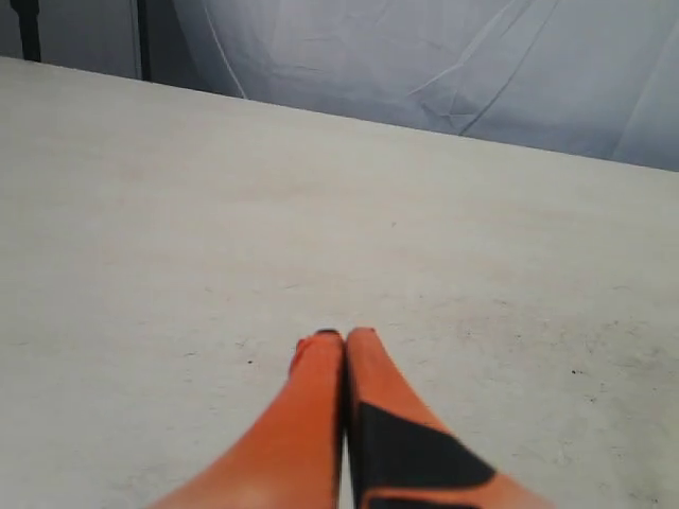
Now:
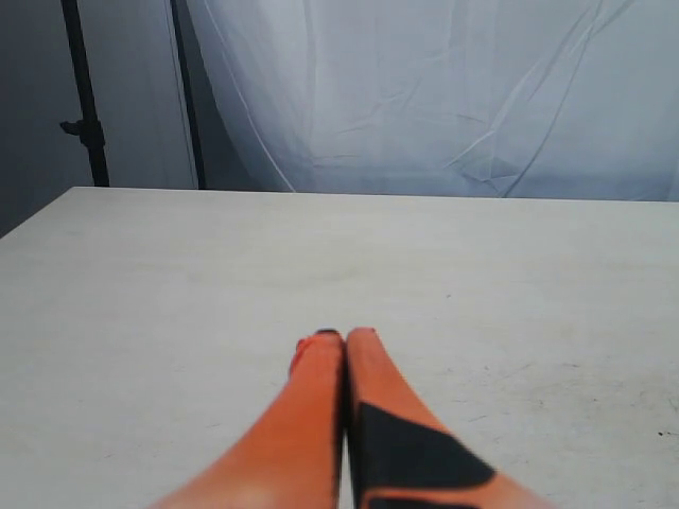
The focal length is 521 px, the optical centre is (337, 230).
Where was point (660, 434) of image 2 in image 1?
[573, 372]
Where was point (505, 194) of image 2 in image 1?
[461, 132]
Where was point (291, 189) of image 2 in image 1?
[242, 94]
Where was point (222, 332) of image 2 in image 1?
[156, 232]
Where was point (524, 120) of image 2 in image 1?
[493, 58]
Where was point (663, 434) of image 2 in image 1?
[576, 372]
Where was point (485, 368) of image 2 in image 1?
[421, 296]
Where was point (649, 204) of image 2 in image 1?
[595, 160]
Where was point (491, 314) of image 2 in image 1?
[433, 246]
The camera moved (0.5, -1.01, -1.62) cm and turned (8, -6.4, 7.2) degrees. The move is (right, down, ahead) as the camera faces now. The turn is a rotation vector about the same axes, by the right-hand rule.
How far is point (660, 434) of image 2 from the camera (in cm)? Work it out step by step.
In image 1: (573, 372)
Lens distortion: small
Corrected for the turn = (573, 372) rotated by (-8, 6.4, -7.2) degrees = (684, 427)
Parallax in x = 684 − 660 = 24 px
Pixels from centre = 684 − 337 = 347 px
Depth = (focal length × move right − pixels from centre × move ahead) / parallax = (521 × 0.5 − 347 × (-1.62)) / 24 = (260.5 − (-562.14)) / 24 = 822.64 / 24 = 34.3 cm
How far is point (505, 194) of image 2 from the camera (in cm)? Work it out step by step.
In image 1: (461, 132)
Lens distortion: small
Corrected for the turn = (461, 132) rotated by (-8, 6.4, -7.2) degrees = (512, 185)
Parallax in y = 185 − 194 = -9 px, too small to triangulate
Estimated depth ≈ 74.5 cm
